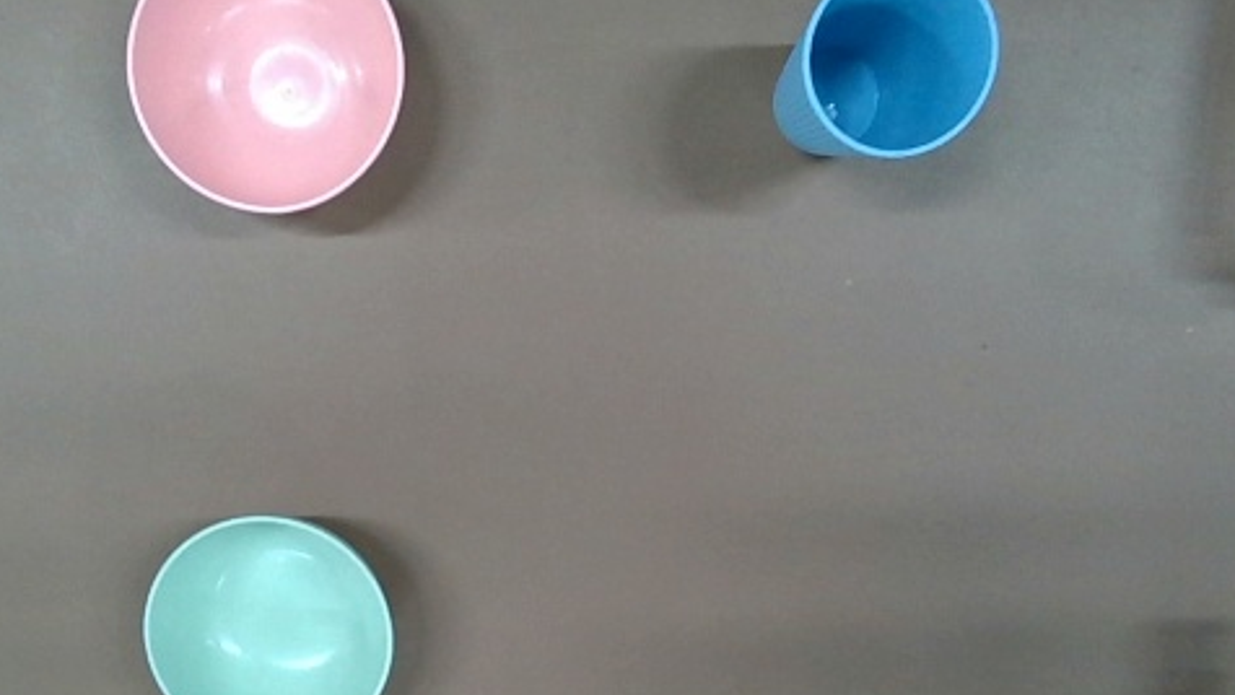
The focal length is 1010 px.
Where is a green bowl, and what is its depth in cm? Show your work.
Pixel: (268, 626)
Edges: (146, 635), (393, 635)
Apparent size = 393 − 146 = 247 px
Physical size ≈ 13.7 cm
Distance = focal length × physical size / apparent size = 1010 × 13.7 / 247 = 56.0 cm
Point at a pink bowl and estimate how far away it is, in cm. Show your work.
Pixel: (263, 37)
Edges: (128, 66), (403, 66)
Apparent size = 403 − 128 = 275 px
Physical size ≈ 13.4 cm
Distance = focal length × physical size / apparent size = 1010 × 13.4 / 275 = 49.2 cm
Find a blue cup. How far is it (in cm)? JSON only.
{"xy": [891, 68], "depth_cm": 50.4}
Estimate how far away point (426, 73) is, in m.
0.53
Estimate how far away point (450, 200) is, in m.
0.54
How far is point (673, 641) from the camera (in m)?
0.58
